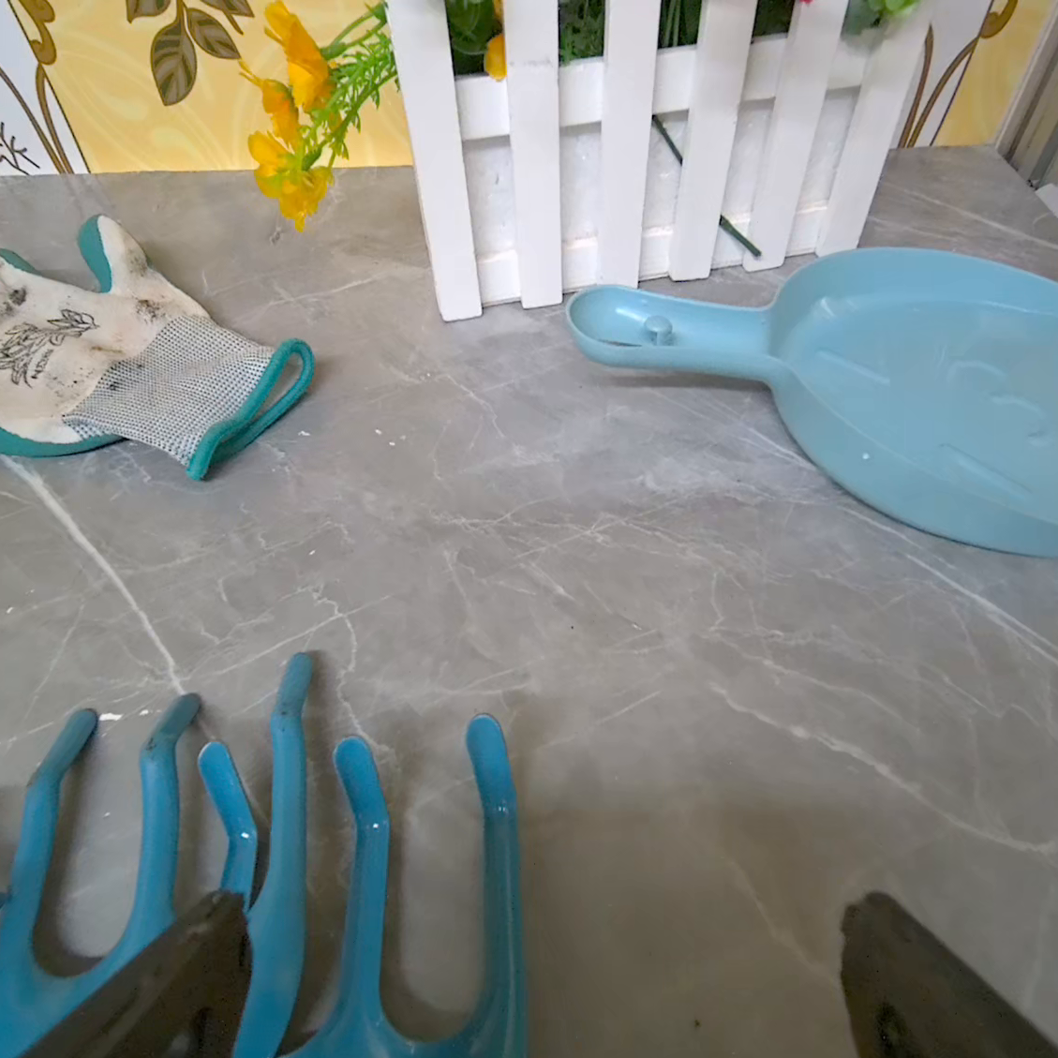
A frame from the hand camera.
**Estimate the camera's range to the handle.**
~23.1 cm

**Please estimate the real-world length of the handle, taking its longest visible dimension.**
~7.3 cm

